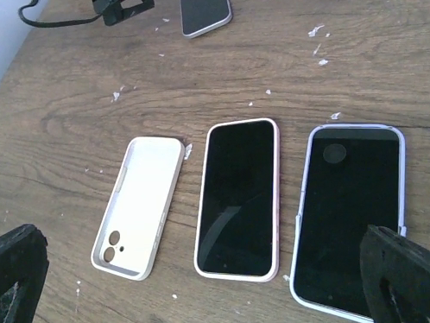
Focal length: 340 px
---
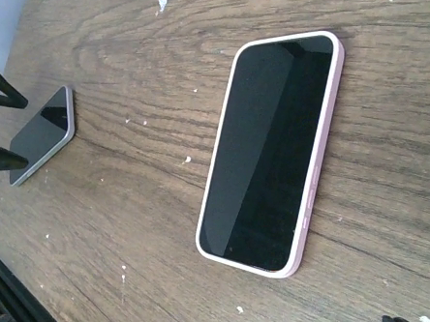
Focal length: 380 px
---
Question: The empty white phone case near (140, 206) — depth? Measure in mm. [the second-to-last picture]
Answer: I'd say 369 mm.

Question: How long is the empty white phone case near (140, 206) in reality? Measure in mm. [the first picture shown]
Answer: Best guess, 154 mm.

